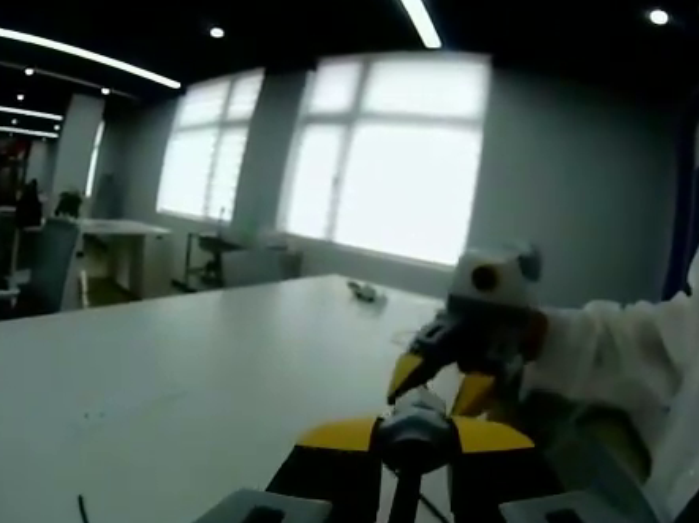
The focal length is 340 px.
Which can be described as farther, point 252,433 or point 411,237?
point 411,237

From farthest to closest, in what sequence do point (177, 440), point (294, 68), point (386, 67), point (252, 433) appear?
1. point (294, 68)
2. point (386, 67)
3. point (252, 433)
4. point (177, 440)

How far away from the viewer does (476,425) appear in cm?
9.2

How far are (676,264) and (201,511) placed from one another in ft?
9.061

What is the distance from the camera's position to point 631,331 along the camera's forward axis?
0.883 feet

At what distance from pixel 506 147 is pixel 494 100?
0.404 m

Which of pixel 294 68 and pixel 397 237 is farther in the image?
pixel 294 68

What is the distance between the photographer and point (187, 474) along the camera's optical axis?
38.7cm

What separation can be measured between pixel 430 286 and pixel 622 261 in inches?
58.23

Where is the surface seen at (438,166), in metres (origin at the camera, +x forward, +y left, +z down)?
(2.410, -0.661, -0.727)

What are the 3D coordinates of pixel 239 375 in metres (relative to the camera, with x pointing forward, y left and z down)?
(0.739, 0.270, 0.265)

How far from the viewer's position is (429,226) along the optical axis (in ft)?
8.096

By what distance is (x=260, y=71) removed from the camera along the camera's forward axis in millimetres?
3154

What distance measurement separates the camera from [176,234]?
3.559 meters

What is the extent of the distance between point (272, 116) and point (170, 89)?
2339mm

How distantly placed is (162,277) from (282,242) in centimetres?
146.2

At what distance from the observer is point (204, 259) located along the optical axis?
128.70 inches

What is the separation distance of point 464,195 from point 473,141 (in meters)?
0.428

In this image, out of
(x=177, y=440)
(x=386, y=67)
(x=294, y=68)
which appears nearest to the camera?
(x=177, y=440)

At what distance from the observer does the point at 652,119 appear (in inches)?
62.20

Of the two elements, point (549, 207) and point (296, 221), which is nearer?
point (549, 207)

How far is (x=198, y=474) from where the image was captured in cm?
39.4

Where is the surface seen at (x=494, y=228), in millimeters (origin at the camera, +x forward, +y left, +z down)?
(2228, -1027, -244)
